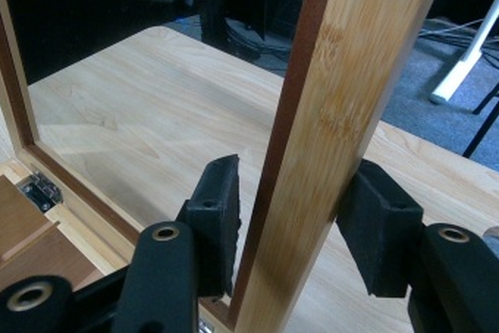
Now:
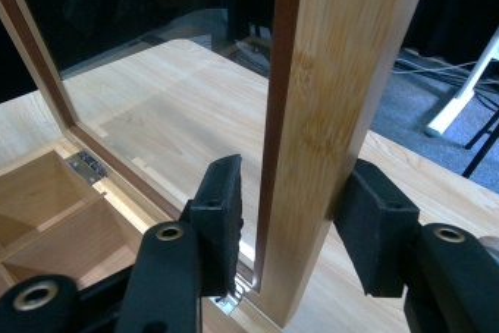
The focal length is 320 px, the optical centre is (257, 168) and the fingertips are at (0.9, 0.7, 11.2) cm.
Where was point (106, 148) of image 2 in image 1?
[64, 168]
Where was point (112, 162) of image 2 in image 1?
[71, 183]
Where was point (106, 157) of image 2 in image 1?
[65, 178]
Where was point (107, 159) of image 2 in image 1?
[66, 180]
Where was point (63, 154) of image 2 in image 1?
[14, 179]
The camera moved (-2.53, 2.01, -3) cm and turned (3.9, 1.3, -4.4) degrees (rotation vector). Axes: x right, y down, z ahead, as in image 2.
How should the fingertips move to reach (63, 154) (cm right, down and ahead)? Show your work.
Match in image 1: (14, 179)
Lens distortion: small
Without the rotation = (14, 179) rotated by (-3.9, -1.3, 4.4) degrees = (1, 182)
Disparity in x = 1 − 63 = -62 px
Pixels from centre = 1 − 257 = -256 px
Depth = (focal length × move right − pixels from centre × move ahead) / disparity = (320 × (-2.53) − (-256) × (-3)) / (-62) = (-809.6 − 768) / (-62) = -1577.6 / (-62) = 25.4 cm
Right of the camera = (x − centre x) × depth / focal length = (63 − 257) × 25.4 / 320 = -15.4 cm
Down from the camera = (y − centre y) × depth / focal length = (154 − 168) × 25.4 / 320 = -1.1 cm
Offset = (right, down, depth) − fingertips = (-15.4, -1.1, 25.4) − (0.9, 0.7, 11.2) = (-16.3, -1.8, 14.2) cm
Between the fingers? no
